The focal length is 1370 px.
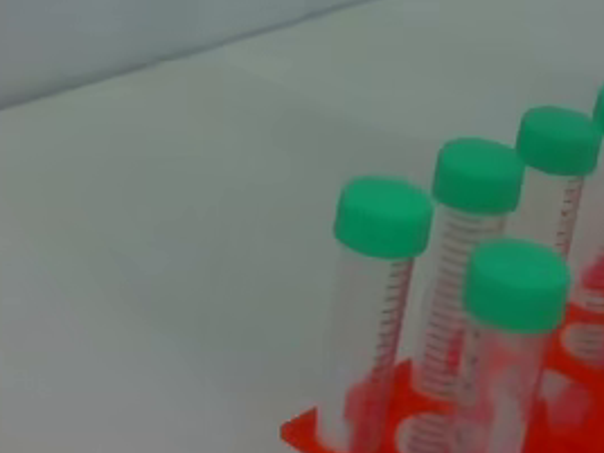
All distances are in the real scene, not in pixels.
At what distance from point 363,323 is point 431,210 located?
0.029m

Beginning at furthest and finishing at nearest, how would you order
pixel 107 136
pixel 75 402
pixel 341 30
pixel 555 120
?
pixel 341 30 > pixel 107 136 > pixel 75 402 > pixel 555 120

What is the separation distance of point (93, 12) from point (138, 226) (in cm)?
14.2

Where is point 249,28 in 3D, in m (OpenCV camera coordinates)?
(-0.027, -0.103, 0.709)

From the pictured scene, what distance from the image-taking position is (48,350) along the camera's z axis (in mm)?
436

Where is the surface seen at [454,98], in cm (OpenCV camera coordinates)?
(7.5, -6.3, 67.4)

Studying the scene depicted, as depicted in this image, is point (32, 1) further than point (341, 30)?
No

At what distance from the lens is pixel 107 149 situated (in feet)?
1.868

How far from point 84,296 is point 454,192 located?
187 mm

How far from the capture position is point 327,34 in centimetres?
72.9

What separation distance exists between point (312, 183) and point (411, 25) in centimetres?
22.3

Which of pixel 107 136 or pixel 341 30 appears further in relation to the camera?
pixel 341 30

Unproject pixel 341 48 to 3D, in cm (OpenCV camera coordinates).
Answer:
(2.1, -9.3, 71.5)

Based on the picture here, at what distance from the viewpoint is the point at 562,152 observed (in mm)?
347

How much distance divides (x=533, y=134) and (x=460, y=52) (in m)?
0.389

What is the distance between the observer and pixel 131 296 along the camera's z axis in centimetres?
47.0

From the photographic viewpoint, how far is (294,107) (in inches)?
25.01

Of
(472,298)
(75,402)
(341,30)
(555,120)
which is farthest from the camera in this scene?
(341,30)

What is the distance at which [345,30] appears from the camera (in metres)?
0.740

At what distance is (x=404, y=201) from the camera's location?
292 millimetres

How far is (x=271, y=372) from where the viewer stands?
17.37 inches

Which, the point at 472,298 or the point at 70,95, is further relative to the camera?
the point at 70,95
